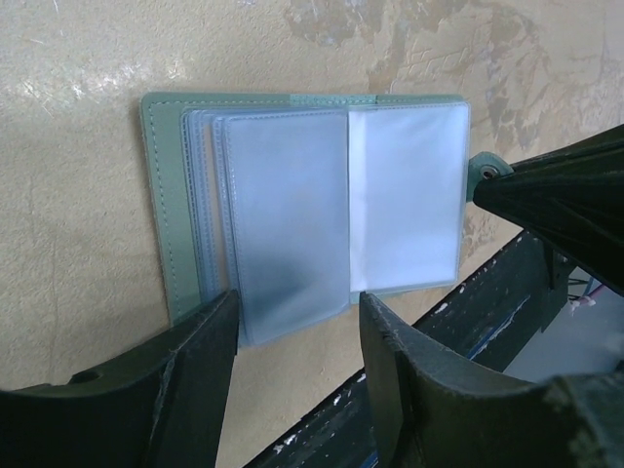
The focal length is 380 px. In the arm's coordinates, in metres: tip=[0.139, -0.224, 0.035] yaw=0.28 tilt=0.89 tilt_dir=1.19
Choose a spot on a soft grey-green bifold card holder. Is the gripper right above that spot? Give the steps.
Soft grey-green bifold card holder: pixel (302, 202)
Where the gripper would land: (277, 290)
Error right in the picture ≈ 0.011 m
Error up in the picture ≈ 0.036 m
Picture right, in the arm's axes = (cos(yaw), sin(yaw)) = (cos(0.28), sin(0.28)) = (0.961, 0.276)
Picture up, in the arm's axes = (-sin(yaw), cos(yaw)) = (-0.276, 0.961)
Move = error right * picture right + error up * picture up = 0.011 * (0.961, 0.276) + 0.036 * (-0.276, 0.961) = (0.001, 0.038) m
Goal = tip + move = (0.139, -0.224) + (0.001, 0.038) = (0.140, -0.186) m
Distance to move = sqrt(0.001^2 + 0.038^2) = 0.038 m
Lined up (within 0.02 m)? 0.038 >= 0.02, so no
